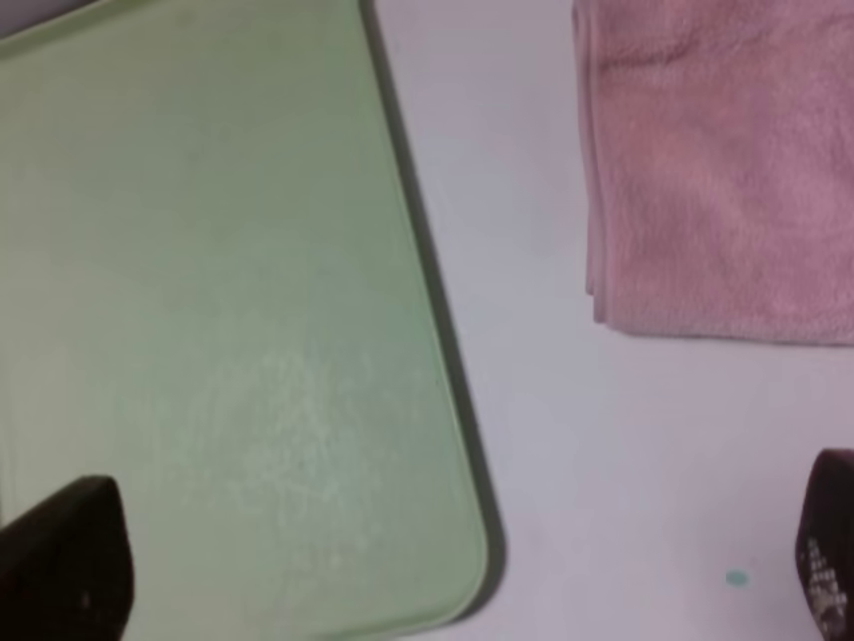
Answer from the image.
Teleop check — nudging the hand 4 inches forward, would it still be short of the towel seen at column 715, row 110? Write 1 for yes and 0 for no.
1
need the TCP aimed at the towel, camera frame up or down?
Up.
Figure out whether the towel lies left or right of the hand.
Right.
